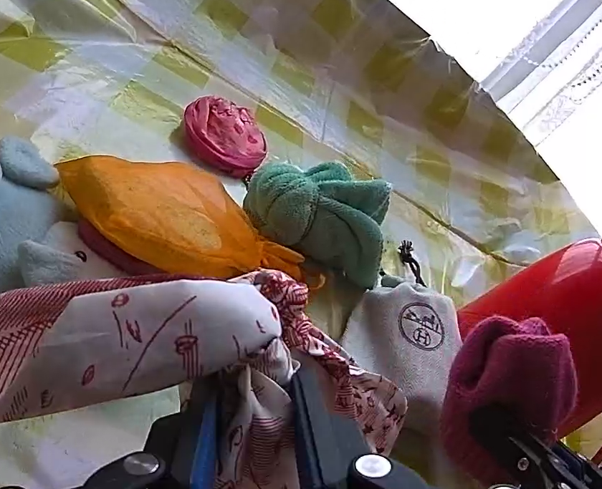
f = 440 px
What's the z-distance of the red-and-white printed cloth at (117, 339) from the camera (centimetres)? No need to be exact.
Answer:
9cm
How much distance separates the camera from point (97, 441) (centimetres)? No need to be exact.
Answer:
15cm
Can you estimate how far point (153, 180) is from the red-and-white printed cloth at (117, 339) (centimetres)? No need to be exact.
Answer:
12cm
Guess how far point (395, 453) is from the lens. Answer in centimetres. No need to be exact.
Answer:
25cm
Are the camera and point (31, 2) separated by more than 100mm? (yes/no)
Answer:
yes
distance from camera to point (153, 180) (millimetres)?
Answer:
191mm
